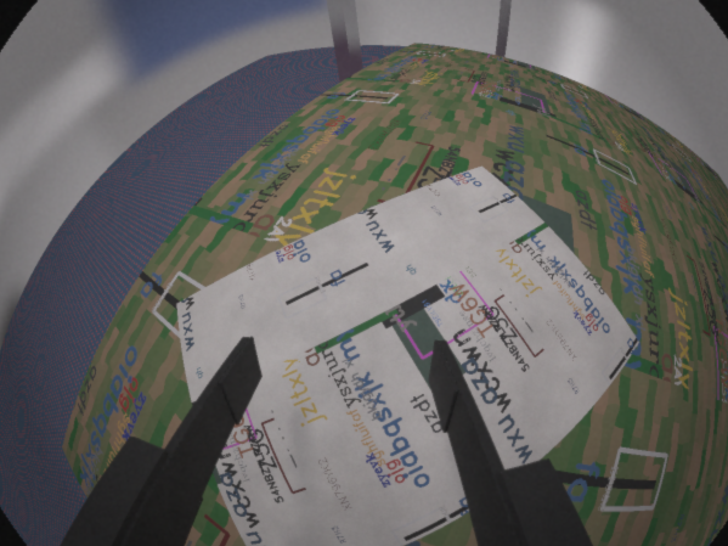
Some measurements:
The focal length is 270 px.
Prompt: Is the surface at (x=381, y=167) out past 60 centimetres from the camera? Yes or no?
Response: no

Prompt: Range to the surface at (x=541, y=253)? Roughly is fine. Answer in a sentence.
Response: From the look of it, the surface at (x=541, y=253) is 17 centimetres from the camera.

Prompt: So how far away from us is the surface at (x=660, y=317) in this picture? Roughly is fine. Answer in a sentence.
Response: Along the camera's viewing axis, the surface at (x=660, y=317) is 12 centimetres out.

